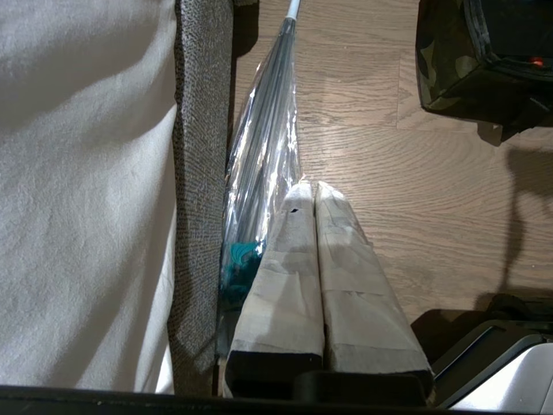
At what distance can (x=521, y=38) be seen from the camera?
1.507ft

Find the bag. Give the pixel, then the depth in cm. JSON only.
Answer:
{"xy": [444, 68], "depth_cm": 53.4}

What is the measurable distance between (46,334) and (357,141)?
0.545 meters

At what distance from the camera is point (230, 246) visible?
52.9 centimetres

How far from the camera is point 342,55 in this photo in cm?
61.7

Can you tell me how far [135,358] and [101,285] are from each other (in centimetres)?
6.6

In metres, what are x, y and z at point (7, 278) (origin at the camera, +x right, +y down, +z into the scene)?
(-0.084, 0.022, 0.118)

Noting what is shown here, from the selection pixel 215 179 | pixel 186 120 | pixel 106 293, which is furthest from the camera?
pixel 215 179

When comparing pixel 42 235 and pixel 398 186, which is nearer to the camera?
pixel 42 235

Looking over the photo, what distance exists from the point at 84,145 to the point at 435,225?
55.4 cm

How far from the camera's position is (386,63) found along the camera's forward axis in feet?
2.017

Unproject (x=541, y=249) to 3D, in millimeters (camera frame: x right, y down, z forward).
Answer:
(421, 67, 597)

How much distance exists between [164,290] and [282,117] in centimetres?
40.4

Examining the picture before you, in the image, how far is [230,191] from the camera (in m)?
0.551

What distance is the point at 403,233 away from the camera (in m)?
0.603

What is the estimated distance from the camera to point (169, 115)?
0.855 ft

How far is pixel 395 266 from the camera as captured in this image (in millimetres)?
601

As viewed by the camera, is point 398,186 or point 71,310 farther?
point 398,186
